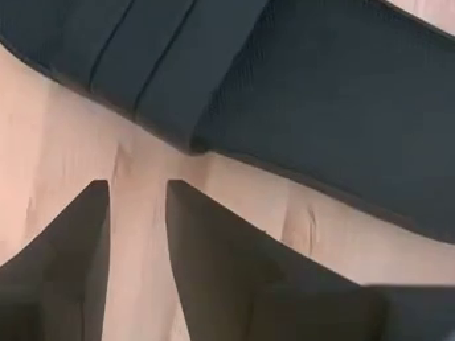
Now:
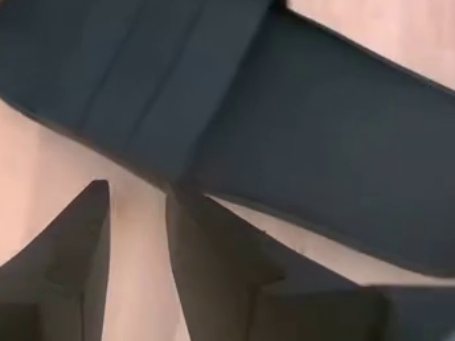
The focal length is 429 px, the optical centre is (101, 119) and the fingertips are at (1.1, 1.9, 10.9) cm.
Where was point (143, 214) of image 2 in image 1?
[152, 174]
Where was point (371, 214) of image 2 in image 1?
[387, 177]
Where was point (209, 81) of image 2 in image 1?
[226, 34]
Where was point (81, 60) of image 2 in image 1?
[92, 11]
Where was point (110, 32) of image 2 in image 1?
out of view
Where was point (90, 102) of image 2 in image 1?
[101, 55]
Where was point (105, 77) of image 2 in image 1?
[116, 29]
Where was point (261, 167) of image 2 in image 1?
[276, 127]
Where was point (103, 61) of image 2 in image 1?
[115, 13]
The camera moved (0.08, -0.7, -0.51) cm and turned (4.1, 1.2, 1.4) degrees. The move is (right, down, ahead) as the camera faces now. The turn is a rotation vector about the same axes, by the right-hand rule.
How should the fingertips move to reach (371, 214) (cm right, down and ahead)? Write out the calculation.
Match in image 1: (387, 177)
Lens distortion: small, but the point shifts too little to triangulate reliably
Depth by eye ~ 19.5 cm
Right of the camera ~ 12.4 cm
Down from the camera ~ 4.4 cm
From the fingertips = (right, down, depth) - fingertips = (12.4, 4.4, 19.5) - (1.1, 1.9, 10.9) = (11.3, 2.5, 8.6) cm
Between the fingers? no
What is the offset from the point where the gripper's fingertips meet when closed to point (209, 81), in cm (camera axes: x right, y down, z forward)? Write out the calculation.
Match in image 1: (226, 34)
Lens distortion: small
Without the rotation = (226, 34) rotated by (-4.1, -1.2, -1.4) degrees = (213, 63)
Parallax in y = 63 - 81 = -18 px
Pixels from centre = 63 - 119 = -56 px
Depth = (focal length * move down - pixels from centre * move ahead) / parallax = (429 * (-0.7) - (-56) * (-0.51)) / (-18) = (-300.3 - 28.56) / (-18) = -328.86 / (-18) = 18.3 cm
Right of the camera = (x - centre x) * depth / focal length = (209 - 101) * 18.3 / 429 = 4.6 cm
Down from the camera = (y - centre y) * depth / focal length = (81 - 119) * 18.3 / 429 = -1.6 cm
From the fingertips = (right, down, depth) - fingertips = (4.6, -1.6, 18.3) - (1.1, 1.9, 10.9) = (3.5, -3.5, 7.4) cm
Between the fingers? no
